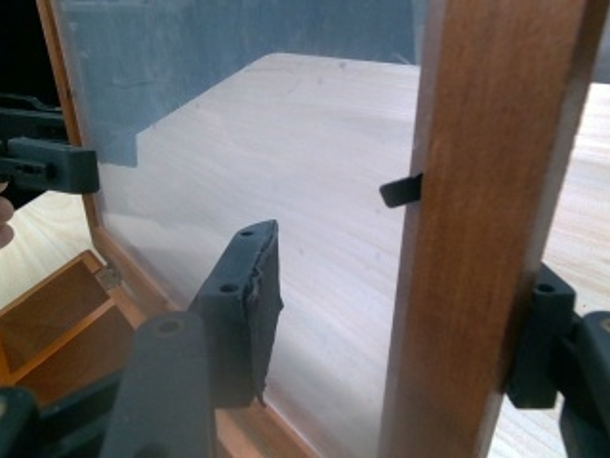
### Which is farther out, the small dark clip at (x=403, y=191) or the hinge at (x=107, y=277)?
That's the hinge.

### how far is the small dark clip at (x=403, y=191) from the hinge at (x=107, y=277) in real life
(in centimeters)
approx 22.9 cm

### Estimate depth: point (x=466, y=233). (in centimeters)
The camera is 6.0 cm from point (x=466, y=233).

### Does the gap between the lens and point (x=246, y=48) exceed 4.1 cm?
yes

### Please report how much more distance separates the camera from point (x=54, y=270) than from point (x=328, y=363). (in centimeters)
Approximately 27.6 cm.

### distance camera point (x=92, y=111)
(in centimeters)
Depth: 22.2 cm.

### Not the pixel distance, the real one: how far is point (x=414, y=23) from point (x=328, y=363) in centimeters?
That's roughly 7.3 cm.

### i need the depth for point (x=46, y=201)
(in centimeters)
Close to 48.2 cm.

